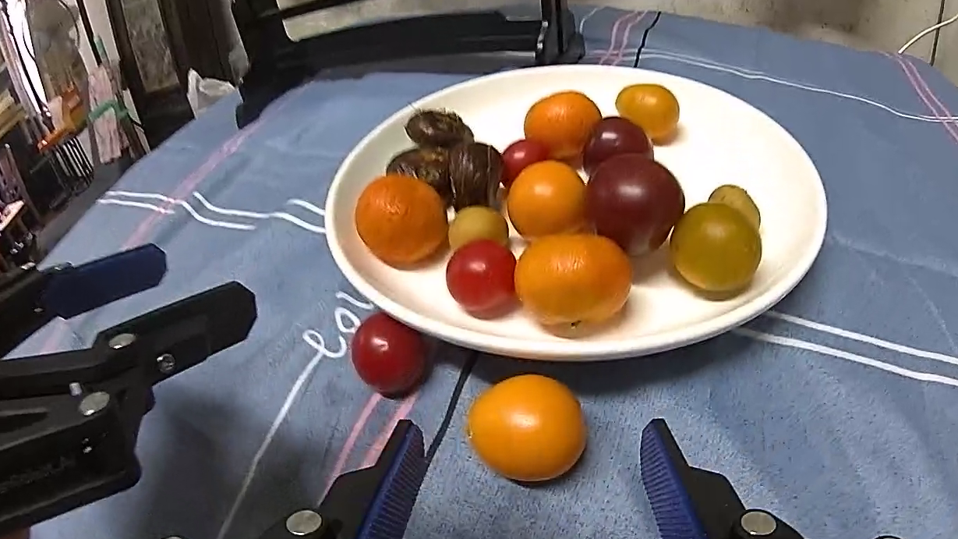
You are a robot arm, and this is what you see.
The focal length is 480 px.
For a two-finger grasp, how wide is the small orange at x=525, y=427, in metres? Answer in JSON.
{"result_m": 0.038}
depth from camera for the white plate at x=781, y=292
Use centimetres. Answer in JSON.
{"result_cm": 15.9}
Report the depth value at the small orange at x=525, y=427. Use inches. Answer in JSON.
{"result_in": 5.6}
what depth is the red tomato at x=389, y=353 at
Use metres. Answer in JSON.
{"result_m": 0.175}
